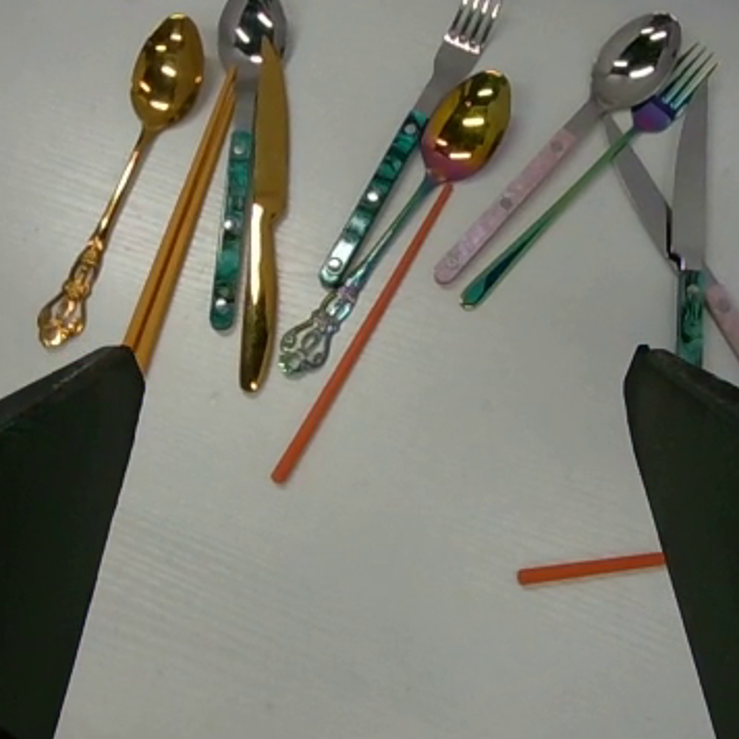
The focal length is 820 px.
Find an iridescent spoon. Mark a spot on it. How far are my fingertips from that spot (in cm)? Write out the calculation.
Where the fingertips would meet: at (377, 365), depth: about 14.9 cm
Iridescent spoon: at (470, 123), depth: about 44.9 cm
Ahead = object depth - fingertip depth = 44.9 - 14.9 = 30.0 cm
Right of the fingertips: about 5.1 cm
Down from the fingertips: about -9.0 cm
Distance = sqrt(ahead^2 + right^2 + down^2) = sqrt(30.0^2 + 5.1^2 + (-9.0)^2) = 31.7 cm
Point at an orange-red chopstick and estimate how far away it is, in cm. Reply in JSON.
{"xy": [339, 376], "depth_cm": 42.5}
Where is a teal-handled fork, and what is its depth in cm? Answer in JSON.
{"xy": [659, 113], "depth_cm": 47.5}
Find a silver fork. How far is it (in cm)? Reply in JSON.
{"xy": [470, 34], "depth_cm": 50.0}
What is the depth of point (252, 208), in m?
0.457
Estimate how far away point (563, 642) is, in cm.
37.9
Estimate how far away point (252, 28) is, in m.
0.480
